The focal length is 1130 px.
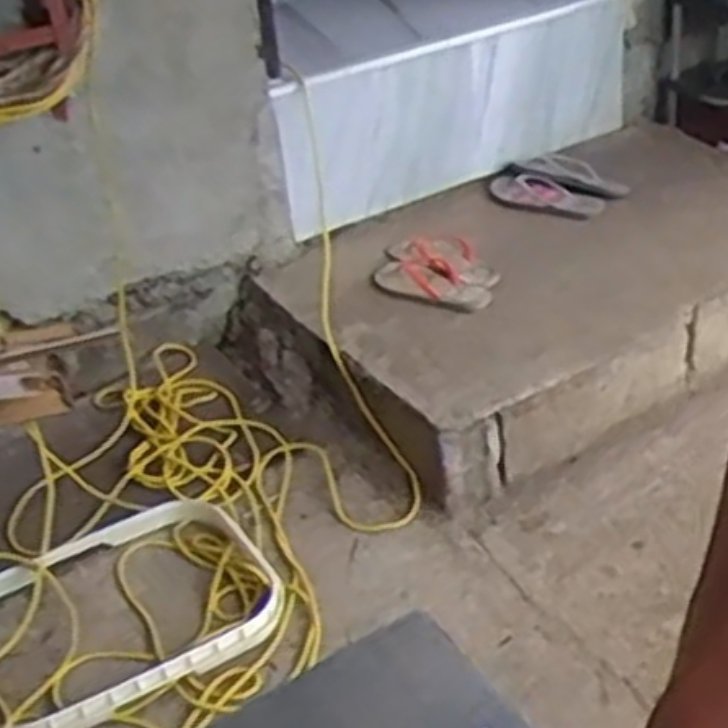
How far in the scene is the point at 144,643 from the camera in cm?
163.5

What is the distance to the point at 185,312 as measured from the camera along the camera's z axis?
2101mm

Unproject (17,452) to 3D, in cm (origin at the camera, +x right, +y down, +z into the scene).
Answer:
(-60.5, 15.5, 200.9)

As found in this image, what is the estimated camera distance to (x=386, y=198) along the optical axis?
2308mm

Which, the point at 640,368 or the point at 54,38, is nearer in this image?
the point at 54,38

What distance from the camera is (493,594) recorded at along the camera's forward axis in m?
1.644

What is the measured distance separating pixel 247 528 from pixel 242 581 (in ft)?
0.381

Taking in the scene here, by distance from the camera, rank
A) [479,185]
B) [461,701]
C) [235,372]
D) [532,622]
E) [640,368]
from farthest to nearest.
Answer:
[479,185] > [235,372] > [640,368] > [532,622] > [461,701]

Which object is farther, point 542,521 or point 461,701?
point 542,521

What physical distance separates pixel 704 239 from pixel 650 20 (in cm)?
76.1

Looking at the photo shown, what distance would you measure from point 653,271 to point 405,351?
1.580 feet

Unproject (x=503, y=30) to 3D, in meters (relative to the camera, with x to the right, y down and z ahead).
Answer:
(0.295, -0.706, 2.370)

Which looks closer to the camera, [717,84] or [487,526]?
[487,526]

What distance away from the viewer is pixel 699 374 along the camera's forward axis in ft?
6.400

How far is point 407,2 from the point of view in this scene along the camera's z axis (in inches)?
97.39

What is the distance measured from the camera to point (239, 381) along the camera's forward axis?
2072 millimetres

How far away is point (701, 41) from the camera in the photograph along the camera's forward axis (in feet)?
8.696

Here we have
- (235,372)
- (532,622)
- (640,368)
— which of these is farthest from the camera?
(235,372)

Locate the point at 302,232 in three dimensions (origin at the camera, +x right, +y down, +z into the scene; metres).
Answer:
(-0.118, -0.254, 2.193)

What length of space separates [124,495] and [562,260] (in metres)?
0.898

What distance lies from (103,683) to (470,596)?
519mm

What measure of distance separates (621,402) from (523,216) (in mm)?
558

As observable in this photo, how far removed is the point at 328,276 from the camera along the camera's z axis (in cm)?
204.9
